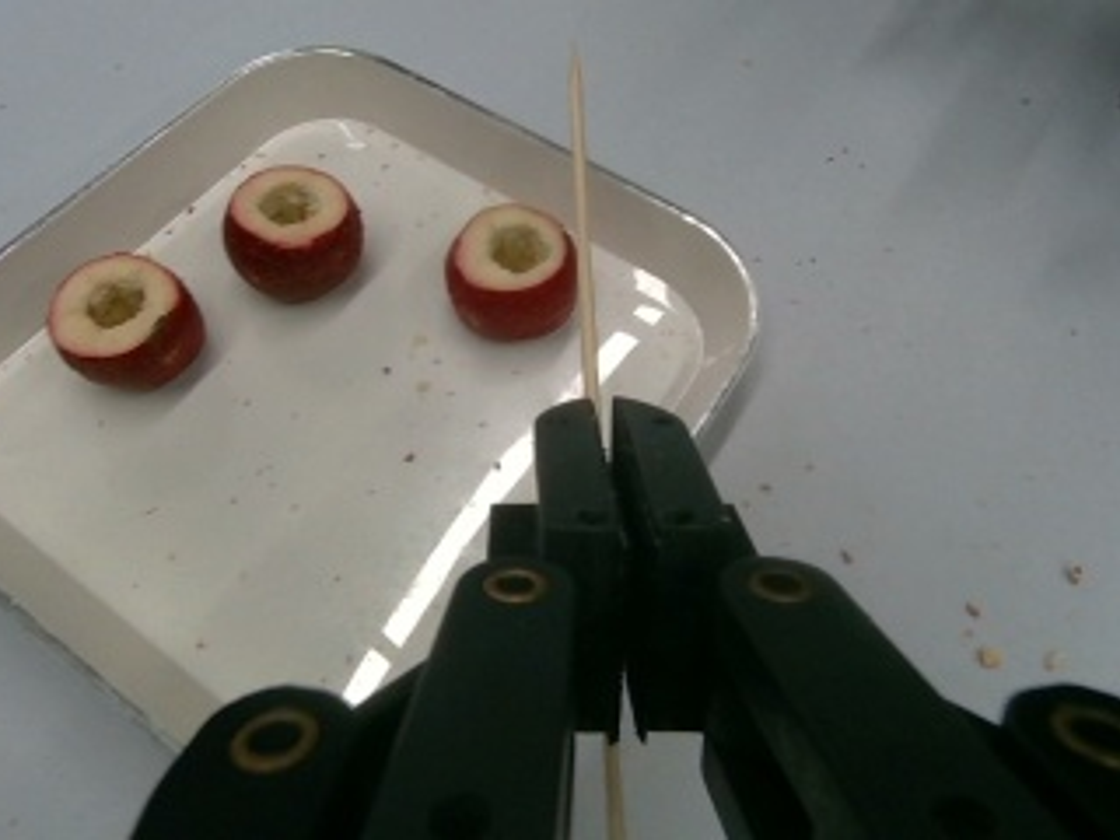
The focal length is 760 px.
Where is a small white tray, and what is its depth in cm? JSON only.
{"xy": [222, 526], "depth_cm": 15.8}
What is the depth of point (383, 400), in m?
0.17
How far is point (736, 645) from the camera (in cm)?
6.6
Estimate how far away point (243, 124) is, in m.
0.20
